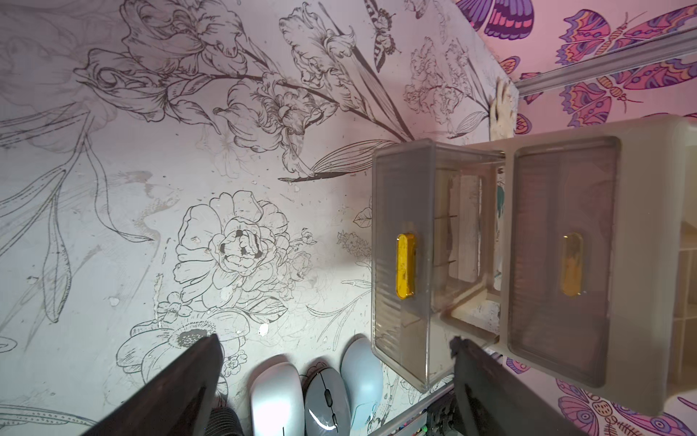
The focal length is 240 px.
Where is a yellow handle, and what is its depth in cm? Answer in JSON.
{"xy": [405, 239], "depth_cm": 19.4}
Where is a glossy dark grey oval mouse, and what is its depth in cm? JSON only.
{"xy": [327, 411], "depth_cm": 28.1}
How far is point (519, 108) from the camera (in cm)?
75.4
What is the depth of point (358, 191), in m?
0.332
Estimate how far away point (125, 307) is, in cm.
18.6
